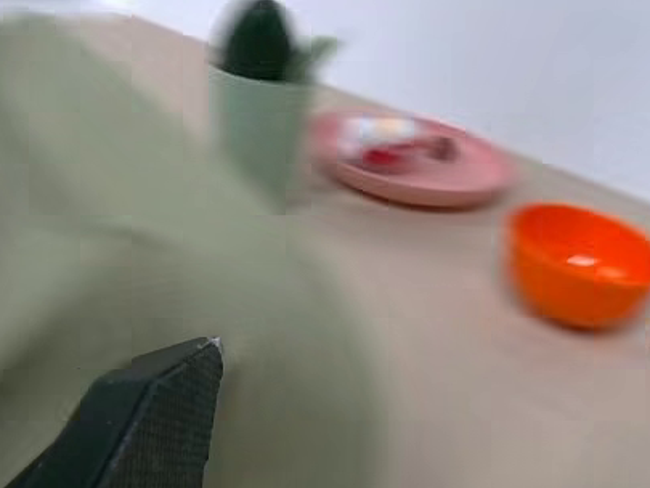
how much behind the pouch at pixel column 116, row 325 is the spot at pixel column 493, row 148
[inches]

21

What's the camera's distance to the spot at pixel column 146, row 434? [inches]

3

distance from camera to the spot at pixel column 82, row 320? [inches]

4

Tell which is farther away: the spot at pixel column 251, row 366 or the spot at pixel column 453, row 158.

spot at pixel column 453, row 158

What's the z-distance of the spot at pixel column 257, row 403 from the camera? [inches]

4

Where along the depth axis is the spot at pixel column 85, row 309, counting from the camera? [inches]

4

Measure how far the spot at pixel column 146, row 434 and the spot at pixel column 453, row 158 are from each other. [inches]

23

